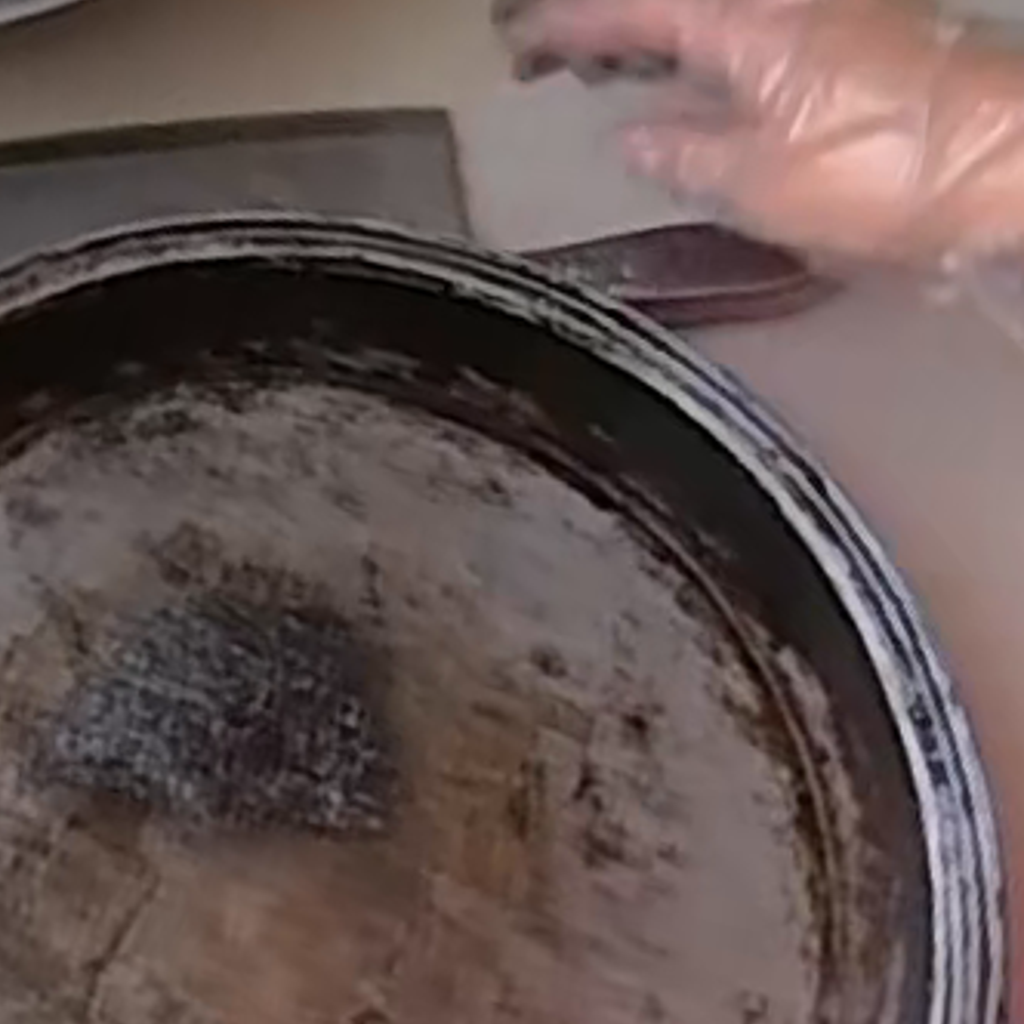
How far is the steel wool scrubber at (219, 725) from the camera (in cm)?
48.5
